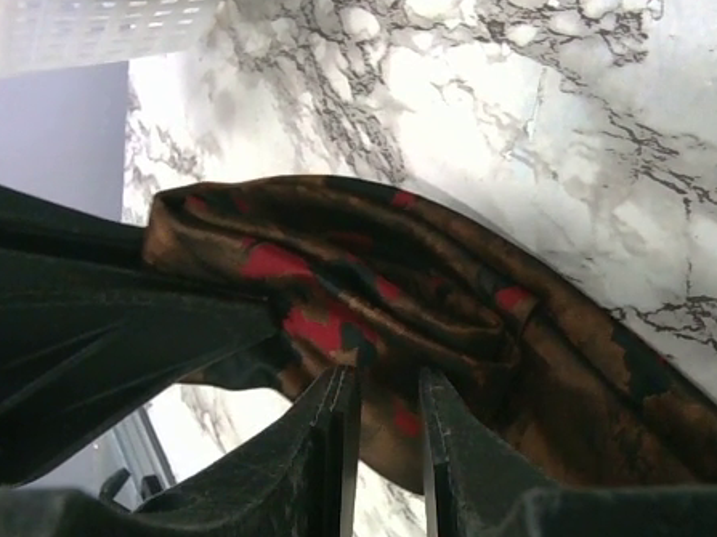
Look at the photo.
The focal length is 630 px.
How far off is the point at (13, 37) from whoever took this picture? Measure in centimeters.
That's 27.1 centimeters.
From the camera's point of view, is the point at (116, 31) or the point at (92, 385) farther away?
The point at (116, 31) is farther.
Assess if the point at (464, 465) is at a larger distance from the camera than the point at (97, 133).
no
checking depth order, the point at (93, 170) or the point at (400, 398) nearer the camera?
That's the point at (400, 398).
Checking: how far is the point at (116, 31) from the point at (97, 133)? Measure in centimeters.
My estimate is 27.9 centimeters.
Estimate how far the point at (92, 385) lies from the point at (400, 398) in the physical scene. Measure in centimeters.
Just about 7.7 centimeters.
